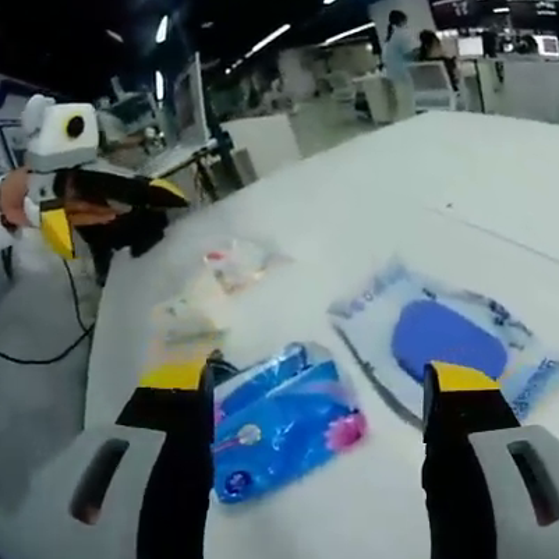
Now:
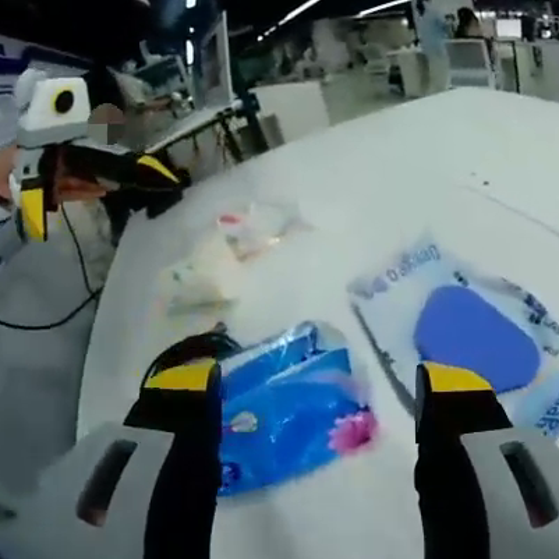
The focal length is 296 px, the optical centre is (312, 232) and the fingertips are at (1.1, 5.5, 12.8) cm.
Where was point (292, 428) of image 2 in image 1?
[291, 435]
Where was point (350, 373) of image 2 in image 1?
[338, 381]
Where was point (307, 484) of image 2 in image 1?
[308, 483]
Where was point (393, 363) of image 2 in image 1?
[375, 370]
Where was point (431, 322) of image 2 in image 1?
[406, 333]
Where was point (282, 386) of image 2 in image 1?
[279, 398]
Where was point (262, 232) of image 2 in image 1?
[246, 266]
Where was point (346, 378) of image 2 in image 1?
[335, 385]
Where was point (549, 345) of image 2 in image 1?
[515, 341]
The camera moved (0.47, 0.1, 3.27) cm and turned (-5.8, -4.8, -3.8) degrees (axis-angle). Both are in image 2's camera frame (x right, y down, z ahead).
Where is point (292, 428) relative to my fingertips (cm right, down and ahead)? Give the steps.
Match in image 1: (291, 435)
Lens distortion: too large to triangulate
Depth by eye ≈ 16.4 cm
Right of the camera ≈ -1.4 cm
Down from the camera ≈ 13.0 cm
Offset = (right, down, depth) - fingertips = (-1.4, 13.0, 16.4) - (1.1, 5.5, 12.8) = (-2.5, 7.5, 3.6) cm
Would closing now pinch that exact spot? no
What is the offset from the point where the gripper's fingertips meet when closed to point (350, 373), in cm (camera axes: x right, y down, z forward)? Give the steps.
Match in image 1: (338, 381)
Lens distortion: too large to triangulate
Depth by eye ≈ 17.5 cm
Right of the camera ≈ 2.5 cm
Down from the camera ≈ 9.1 cm
Offset = (right, down, depth) - fingertips = (2.5, 9.1, 17.5) - (1.1, 5.5, 12.8) = (1.4, 3.6, 4.7) cm
Would closing now pinch that exact spot? no
